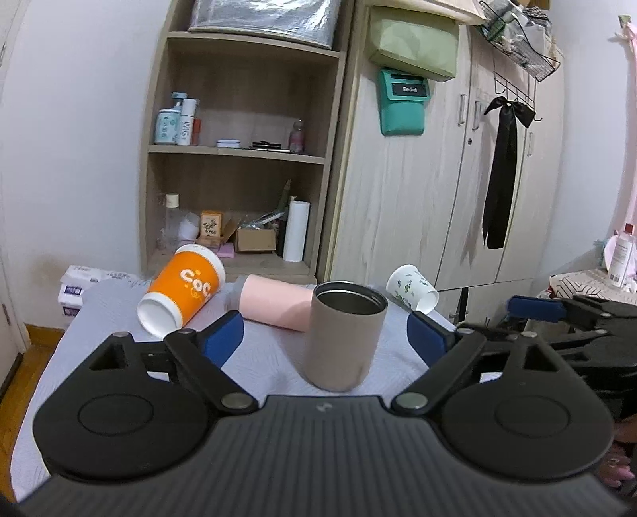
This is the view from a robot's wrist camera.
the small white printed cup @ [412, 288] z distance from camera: 49.4cm
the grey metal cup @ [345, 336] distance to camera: 26.5cm
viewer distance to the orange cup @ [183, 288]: 33.7cm
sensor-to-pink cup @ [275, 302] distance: 38.2cm
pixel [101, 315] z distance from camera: 32.2cm
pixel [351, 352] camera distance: 27.0cm
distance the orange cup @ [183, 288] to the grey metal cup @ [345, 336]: 20.9cm
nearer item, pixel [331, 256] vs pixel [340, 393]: pixel [340, 393]
